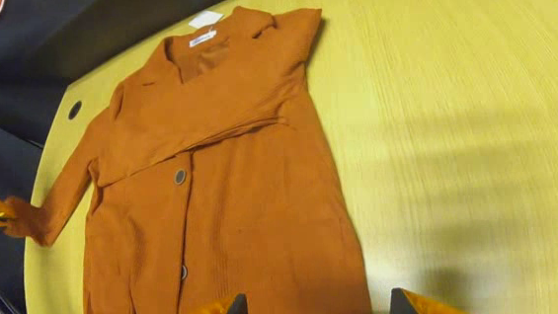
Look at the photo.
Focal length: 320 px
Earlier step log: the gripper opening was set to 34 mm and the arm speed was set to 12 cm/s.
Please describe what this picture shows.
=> A rust-orange buttoned garment lies on a yellowish wooden table, with one sleeve folded across its front and parts of a gripper visible at the edges.
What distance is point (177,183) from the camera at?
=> Around 38.0 centimeters.
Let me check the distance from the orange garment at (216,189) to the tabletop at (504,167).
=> Around 29.9 centimeters.
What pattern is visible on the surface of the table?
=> A fine wood grain
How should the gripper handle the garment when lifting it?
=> Grasp the fabric gently, avoiding the buttons
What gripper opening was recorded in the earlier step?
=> 34 mm
